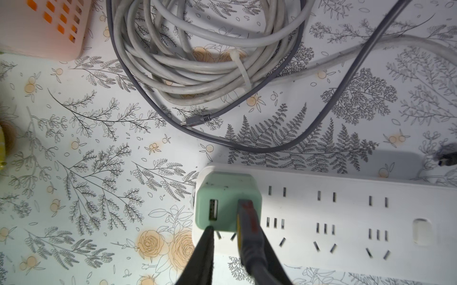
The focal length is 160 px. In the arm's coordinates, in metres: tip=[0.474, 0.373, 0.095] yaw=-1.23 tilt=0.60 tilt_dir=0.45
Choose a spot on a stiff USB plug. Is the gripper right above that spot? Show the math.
Stiff USB plug: at (247, 222)
Going straight down, the gripper lands at: (231, 234)
Offset right in the image ≈ 0.010 m
Offset up in the image ≈ 0.012 m
Image right, in the arm's axes = (cos(yaw), sin(yaw)) = (cos(-1.23), sin(-1.23)) = (0.334, -0.942)
Image up, in the arm's axes = (-sin(yaw), cos(yaw)) = (0.942, 0.334)
Move = offset right * image right + offset up * image up = 0.010 * (0.334, -0.942) + 0.012 * (0.942, 0.334) = (0.015, -0.005) m
Target = tip + move = (0.474, 0.373) + (0.015, -0.005) = (0.489, 0.368) m
Length of the move = sqrt(0.015^2 + (-0.005)^2) = 0.016 m
Lined up (within 0.02 m)? 0.016 < 0.02, so yes
